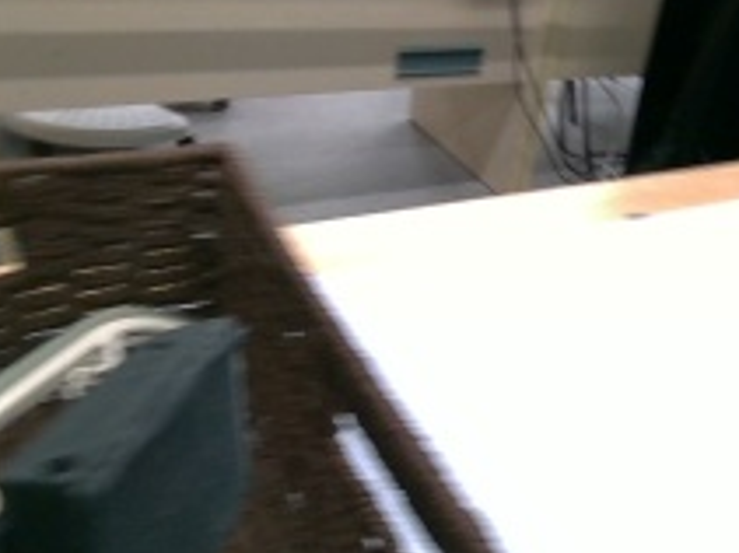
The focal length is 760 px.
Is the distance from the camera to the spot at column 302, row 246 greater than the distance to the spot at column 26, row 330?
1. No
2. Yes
2. Yes
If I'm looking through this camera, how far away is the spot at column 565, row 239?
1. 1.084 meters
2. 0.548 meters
2. 0.548 meters
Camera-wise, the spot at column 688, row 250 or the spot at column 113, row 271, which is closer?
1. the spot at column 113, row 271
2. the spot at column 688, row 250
1. the spot at column 113, row 271
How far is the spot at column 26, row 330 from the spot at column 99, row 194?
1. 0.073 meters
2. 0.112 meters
1. 0.073 meters
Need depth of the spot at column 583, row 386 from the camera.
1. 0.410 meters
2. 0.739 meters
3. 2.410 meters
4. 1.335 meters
1. 0.410 meters
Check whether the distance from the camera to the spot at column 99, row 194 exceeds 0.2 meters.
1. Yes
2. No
1. Yes
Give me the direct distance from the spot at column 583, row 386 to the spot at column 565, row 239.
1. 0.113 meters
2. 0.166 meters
2. 0.166 meters
